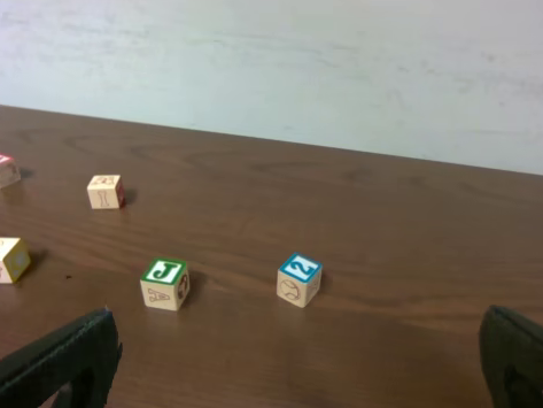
### Is the green block seen at (x=165, y=285) to the left of the robot's fingers? Reply YES or NO.
YES

### relative to the blue block seen at (x=300, y=275), is the green block seen at (x=165, y=285) left or right in the picture?
left

### Does a forward translation of 7.9 cm carry the gripper's fingertips past the point level with the blue block seen at (x=300, y=275)? Reply YES or NO.
NO

